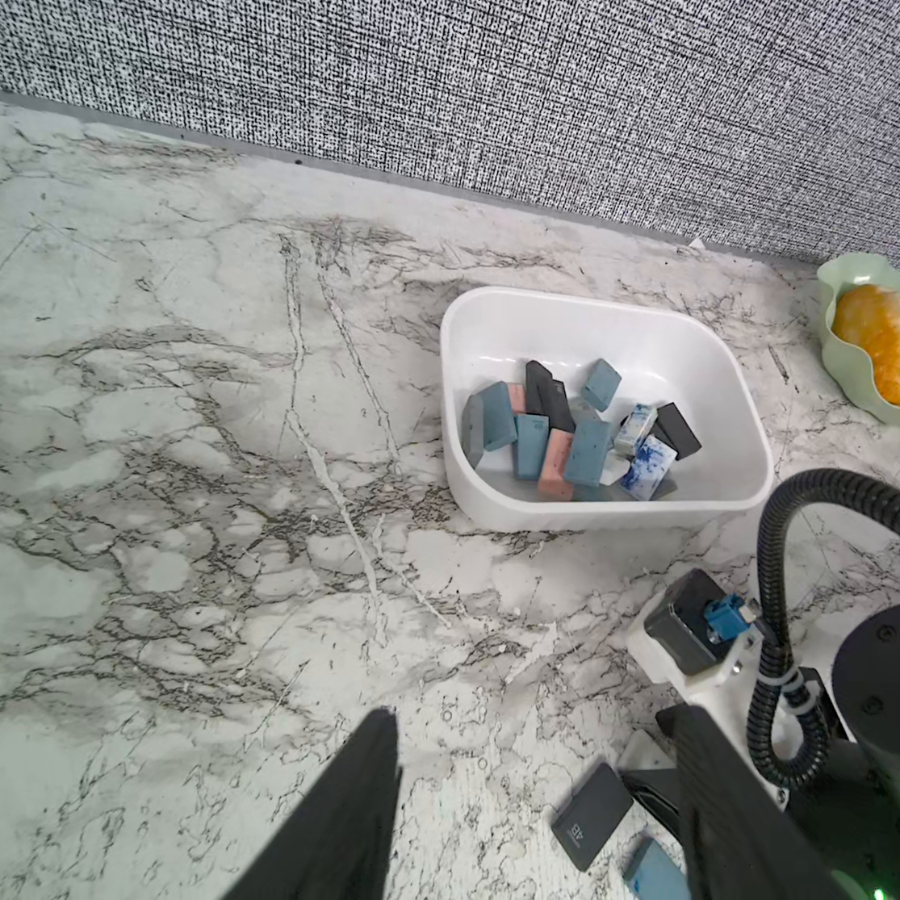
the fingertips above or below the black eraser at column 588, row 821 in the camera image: Above.
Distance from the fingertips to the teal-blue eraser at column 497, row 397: 12 inches.
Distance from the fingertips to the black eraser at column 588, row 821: 10 inches.
